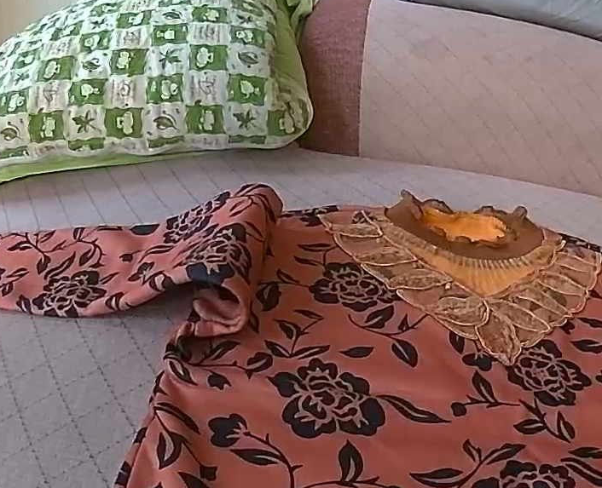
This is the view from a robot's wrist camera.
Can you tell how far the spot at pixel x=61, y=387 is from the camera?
Estimated at 13.0 inches.

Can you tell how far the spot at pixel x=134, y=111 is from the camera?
Estimated at 22.6 inches.

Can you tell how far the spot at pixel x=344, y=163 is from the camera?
Estimated at 26.8 inches.

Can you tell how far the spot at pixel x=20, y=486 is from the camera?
Estimated at 10.1 inches.

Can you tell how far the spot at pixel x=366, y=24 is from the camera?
Estimated at 27.2 inches.

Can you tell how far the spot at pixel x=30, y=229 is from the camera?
Estimated at 20.6 inches.

